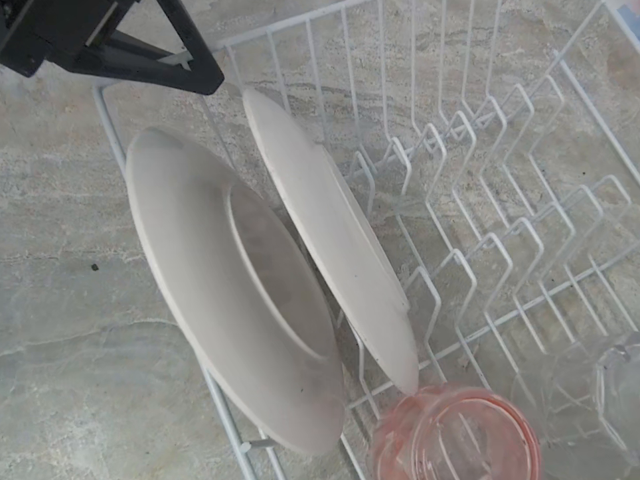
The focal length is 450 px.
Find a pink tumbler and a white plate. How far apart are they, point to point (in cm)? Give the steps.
Pink tumbler: pixel (455, 441), depth ~ 21.3 cm
White plate: pixel (234, 275), depth ~ 18.6 cm
Offset across the image ~ 12.1 cm
Depth offset = 21.3 - 18.6 = 2.7 cm
Distance = sqrt(offset across the image**2 + depth offset**2) = sqrt(12.1**2 + 2.7**2) = 12.4 cm
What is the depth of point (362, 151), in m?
0.379
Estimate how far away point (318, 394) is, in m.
0.201
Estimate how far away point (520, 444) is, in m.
0.215
